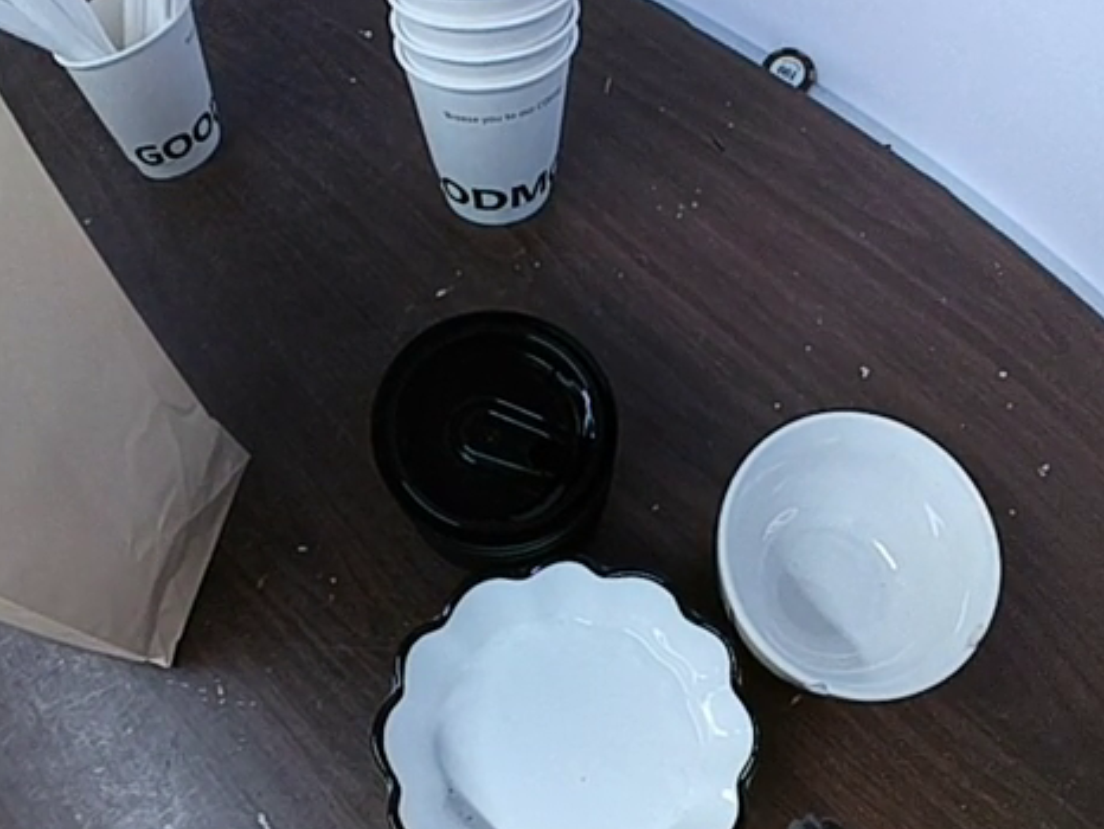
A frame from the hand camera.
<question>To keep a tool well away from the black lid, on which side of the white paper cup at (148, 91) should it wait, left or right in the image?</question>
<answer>left</answer>
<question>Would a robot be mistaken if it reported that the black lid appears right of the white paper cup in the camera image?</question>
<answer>no</answer>
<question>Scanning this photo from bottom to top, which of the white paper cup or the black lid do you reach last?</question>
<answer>the white paper cup</answer>
